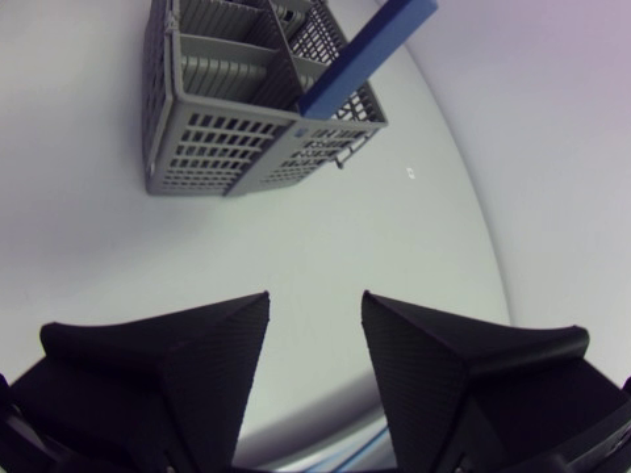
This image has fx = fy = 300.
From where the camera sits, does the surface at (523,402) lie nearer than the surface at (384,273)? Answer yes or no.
yes

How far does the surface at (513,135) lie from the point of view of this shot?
It's about 51 centimetres away.

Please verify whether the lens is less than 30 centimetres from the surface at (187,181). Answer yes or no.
yes

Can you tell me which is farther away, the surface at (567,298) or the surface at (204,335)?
The surface at (567,298).

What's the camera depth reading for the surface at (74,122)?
The camera is 17 centimetres from the surface at (74,122).

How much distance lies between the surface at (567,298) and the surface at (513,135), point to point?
37 centimetres or so.

